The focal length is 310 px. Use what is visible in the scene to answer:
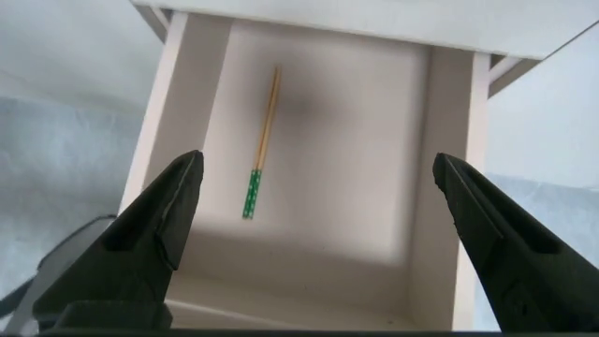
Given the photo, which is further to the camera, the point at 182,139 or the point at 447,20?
the point at 182,139

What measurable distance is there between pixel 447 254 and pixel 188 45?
1.235ft

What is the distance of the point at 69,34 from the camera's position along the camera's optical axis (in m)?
0.351

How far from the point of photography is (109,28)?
12.94 inches

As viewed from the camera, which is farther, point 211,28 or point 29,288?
point 29,288

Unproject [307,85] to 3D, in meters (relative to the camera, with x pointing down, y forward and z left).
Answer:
(-0.131, 0.496, -0.014)

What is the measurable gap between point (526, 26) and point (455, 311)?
0.262 metres

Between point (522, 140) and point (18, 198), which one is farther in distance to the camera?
point (18, 198)

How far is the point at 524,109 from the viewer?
0.375 metres

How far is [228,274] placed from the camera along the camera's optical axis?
43.8cm

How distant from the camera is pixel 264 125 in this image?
484 millimetres

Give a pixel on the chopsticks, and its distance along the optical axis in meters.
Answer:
(261, 143), 0.479 meters

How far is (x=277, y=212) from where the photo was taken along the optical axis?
0.461 m

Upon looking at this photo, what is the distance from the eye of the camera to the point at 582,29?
23.0 centimetres

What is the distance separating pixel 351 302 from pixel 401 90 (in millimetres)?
330

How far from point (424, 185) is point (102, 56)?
0.462m

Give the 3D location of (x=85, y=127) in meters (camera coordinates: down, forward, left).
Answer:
(-0.106, 0.828, 0.580)

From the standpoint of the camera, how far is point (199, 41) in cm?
38.2

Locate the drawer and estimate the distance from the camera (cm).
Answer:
[426,187], 41.1 cm
